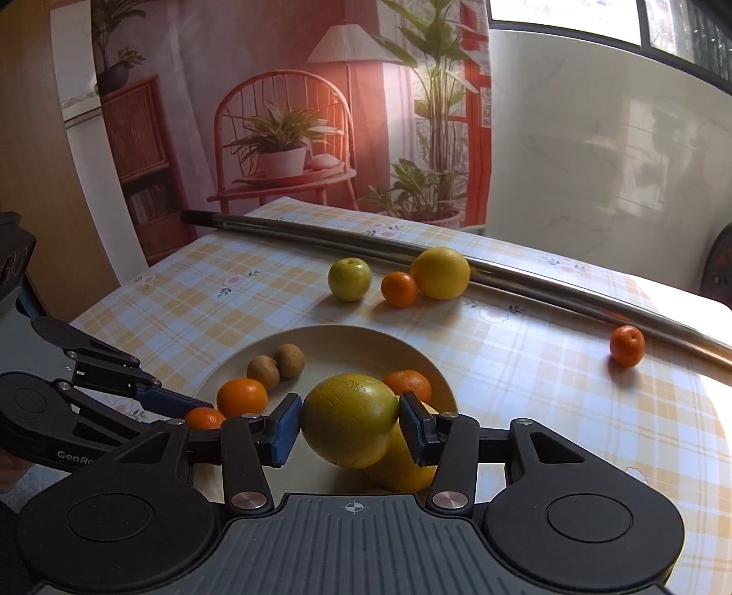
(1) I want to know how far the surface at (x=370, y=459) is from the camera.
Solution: around 13.3 cm
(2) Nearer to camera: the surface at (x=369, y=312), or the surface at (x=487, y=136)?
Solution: the surface at (x=369, y=312)
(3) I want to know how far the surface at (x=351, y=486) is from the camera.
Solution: around 20.7 cm
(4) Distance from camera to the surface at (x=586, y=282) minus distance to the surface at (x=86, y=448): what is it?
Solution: around 27.0 cm
